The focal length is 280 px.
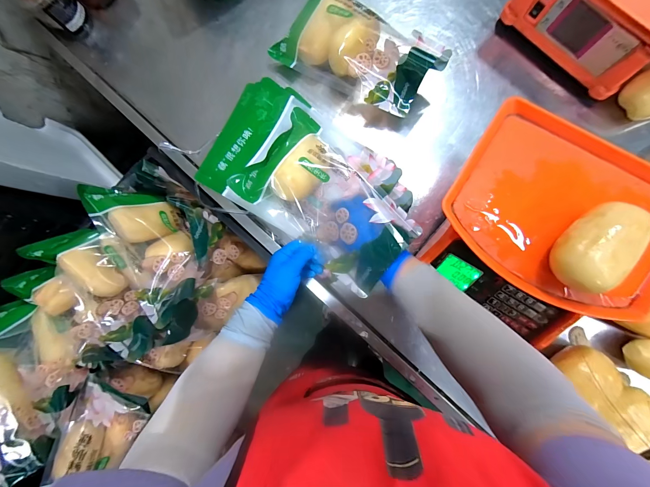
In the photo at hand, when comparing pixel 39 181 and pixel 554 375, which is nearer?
pixel 554 375

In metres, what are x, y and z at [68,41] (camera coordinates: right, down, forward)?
(-0.552, -0.436, 0.600)

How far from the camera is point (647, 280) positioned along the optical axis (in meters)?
0.352

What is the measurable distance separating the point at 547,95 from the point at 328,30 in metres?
0.432

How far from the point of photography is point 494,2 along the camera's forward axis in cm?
52.7

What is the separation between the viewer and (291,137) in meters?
0.443

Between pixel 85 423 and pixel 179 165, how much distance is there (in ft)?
1.602

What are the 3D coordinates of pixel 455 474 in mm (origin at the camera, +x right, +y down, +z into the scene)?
(87, 154, 186)

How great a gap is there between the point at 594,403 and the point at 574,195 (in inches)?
12.00

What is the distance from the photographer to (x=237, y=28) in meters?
0.571

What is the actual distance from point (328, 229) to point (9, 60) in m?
0.849

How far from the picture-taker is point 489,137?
0.381 m

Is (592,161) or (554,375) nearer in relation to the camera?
(554,375)

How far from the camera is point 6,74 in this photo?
645mm

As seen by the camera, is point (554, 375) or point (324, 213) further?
point (324, 213)

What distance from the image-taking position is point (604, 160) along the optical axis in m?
0.369

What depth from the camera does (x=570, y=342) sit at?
472 millimetres

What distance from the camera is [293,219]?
1.517 feet

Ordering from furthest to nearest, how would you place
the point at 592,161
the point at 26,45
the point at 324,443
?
the point at 26,45
the point at 592,161
the point at 324,443

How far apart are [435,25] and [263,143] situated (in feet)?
1.323

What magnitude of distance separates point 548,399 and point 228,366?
1.134 ft

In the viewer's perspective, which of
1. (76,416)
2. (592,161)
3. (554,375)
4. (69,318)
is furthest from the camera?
(69,318)

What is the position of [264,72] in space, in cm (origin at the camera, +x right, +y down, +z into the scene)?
(-12.0, -34.1, 55.6)
